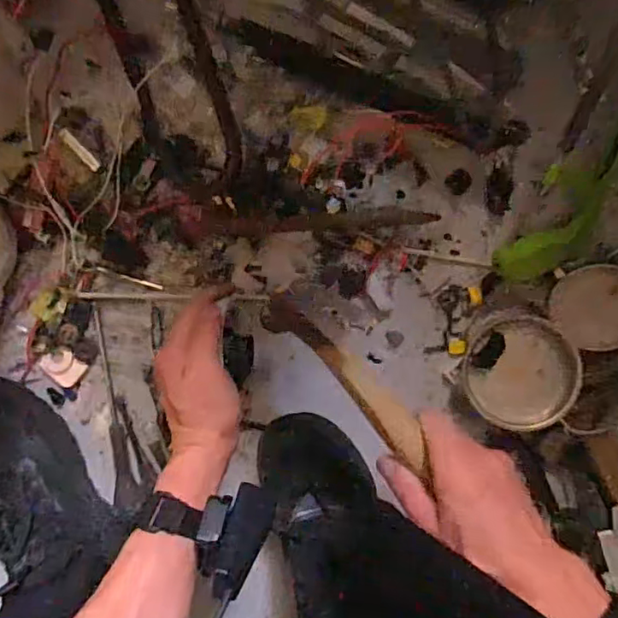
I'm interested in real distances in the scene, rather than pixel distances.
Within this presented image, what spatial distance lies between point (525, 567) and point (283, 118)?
39.4cm

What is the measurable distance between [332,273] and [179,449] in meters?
0.220

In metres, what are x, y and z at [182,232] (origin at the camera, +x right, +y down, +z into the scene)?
(-0.118, -0.072, 0.519)

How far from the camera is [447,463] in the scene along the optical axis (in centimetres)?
39.4

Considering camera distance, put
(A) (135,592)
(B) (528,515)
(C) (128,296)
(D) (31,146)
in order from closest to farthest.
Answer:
(A) (135,592) → (B) (528,515) → (D) (31,146) → (C) (128,296)

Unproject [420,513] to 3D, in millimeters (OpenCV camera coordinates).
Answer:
(76, 140, 401)

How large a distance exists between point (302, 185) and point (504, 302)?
232 mm

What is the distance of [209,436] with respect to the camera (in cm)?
42.0

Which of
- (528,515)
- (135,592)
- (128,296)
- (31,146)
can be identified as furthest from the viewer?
(128,296)

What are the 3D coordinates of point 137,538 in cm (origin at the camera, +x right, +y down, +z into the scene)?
(-11.3, 14.9, 37.6)

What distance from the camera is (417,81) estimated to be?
1.653ft

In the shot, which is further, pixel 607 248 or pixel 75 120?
pixel 607 248

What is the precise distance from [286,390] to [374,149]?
0.243 metres

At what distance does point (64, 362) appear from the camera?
1.728ft

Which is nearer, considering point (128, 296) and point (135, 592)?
point (135, 592)

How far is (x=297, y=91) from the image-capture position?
0.496 metres

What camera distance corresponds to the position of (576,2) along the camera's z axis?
18.75 inches

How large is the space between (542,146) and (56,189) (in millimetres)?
447

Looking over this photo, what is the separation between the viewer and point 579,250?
0.555 meters

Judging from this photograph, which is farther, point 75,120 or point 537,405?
point 537,405

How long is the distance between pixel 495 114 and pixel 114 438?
470 mm

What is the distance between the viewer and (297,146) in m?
0.513

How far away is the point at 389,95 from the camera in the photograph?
1.653 feet
